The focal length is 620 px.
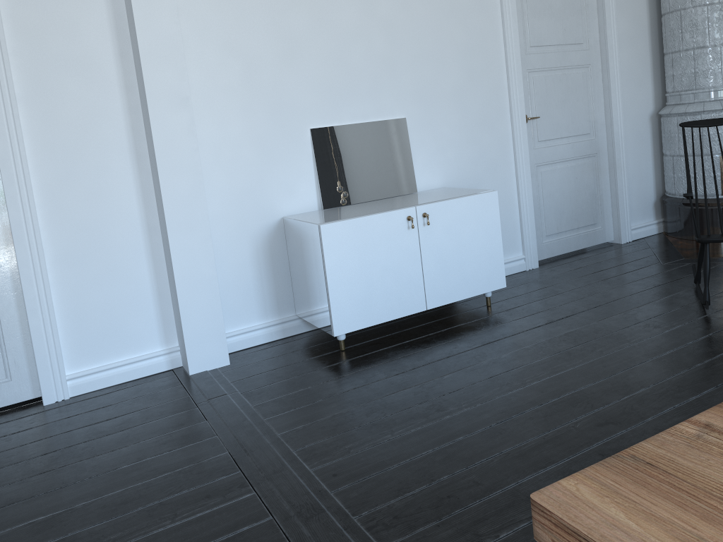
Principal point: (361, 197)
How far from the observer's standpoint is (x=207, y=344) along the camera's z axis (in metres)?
3.38

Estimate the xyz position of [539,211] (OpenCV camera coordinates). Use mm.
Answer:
(1379, 112, 4809)

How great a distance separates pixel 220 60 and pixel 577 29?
2907 mm

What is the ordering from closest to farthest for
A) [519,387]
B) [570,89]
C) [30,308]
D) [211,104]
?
[519,387] < [30,308] < [211,104] < [570,89]

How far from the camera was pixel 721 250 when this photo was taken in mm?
4586

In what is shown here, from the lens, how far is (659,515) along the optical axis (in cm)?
76

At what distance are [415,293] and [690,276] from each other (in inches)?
74.8

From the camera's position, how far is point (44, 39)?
3123 millimetres

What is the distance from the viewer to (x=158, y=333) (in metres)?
3.45

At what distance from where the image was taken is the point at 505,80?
4522 mm

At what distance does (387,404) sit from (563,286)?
6.30 ft

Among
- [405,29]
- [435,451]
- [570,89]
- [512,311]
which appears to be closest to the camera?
[435,451]

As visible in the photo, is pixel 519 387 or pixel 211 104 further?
pixel 211 104

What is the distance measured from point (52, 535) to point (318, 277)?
170 cm

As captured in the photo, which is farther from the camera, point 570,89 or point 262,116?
point 570,89

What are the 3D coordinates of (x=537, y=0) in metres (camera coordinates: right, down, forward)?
(1.33, -1.49, 4.70)

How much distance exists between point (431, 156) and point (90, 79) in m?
2.16

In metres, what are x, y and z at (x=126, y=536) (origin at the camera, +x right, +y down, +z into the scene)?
(-0.76, 1.10, 2.02)

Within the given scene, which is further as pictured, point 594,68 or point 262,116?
point 594,68

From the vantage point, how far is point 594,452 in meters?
2.18

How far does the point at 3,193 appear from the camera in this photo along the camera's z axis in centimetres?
312

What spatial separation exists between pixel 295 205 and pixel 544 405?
1878 mm

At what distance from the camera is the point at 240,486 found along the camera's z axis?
2226mm
